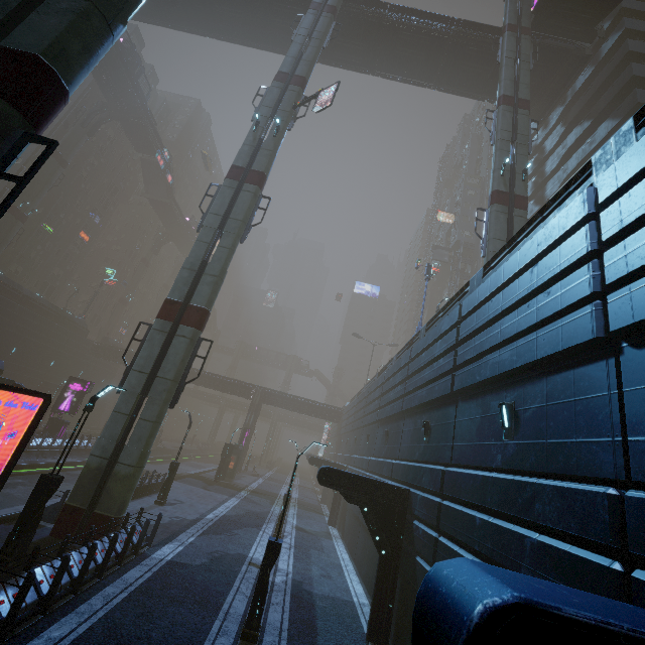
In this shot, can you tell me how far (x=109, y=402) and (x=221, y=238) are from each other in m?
54.3

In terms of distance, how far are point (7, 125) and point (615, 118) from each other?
34.5 metres

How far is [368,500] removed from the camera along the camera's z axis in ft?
40.8

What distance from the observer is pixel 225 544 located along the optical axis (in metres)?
16.3

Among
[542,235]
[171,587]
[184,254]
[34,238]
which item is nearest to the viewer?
[542,235]

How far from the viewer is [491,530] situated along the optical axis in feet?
23.4

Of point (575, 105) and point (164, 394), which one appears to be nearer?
point (164, 394)

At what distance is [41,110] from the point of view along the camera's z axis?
5668mm

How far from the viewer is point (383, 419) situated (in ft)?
67.6

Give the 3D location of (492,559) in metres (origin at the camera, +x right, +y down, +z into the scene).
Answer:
(3.62, 5.06, 6.88)

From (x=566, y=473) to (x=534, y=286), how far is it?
4225mm

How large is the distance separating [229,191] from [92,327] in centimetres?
5859

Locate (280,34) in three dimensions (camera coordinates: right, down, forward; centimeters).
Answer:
(-410, -2823, 3164)

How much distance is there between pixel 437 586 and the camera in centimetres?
176

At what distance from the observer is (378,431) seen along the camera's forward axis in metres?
21.7

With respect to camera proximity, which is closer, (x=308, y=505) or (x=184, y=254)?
(x=308, y=505)

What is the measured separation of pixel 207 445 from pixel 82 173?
55650mm

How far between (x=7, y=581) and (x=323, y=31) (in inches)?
1310

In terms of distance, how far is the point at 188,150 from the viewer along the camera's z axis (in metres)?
77.7

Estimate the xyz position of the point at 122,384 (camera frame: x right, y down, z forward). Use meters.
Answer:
(-8.87, 2.75, 14.30)

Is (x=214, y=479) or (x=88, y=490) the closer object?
(x=88, y=490)

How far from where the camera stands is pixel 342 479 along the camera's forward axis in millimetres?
12562

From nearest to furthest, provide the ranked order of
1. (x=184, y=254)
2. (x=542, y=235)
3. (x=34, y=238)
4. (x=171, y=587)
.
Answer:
(x=542, y=235) → (x=171, y=587) → (x=34, y=238) → (x=184, y=254)
